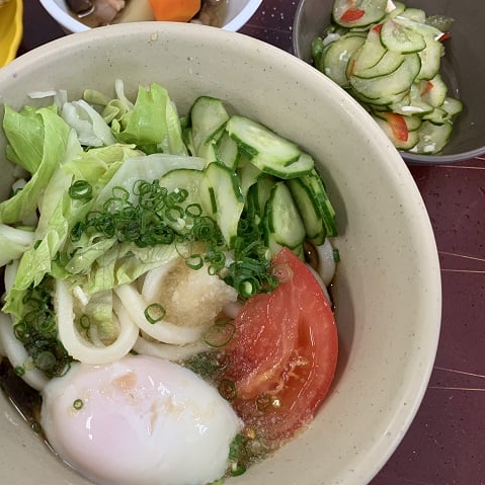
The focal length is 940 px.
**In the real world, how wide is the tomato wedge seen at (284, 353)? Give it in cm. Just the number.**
3.2

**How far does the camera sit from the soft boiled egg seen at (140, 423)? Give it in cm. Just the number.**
27.2

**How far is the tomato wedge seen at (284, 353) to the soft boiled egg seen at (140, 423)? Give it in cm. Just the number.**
4.6

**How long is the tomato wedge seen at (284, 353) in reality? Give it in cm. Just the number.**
5.5

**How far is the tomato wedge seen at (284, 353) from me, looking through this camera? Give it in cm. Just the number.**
27.1

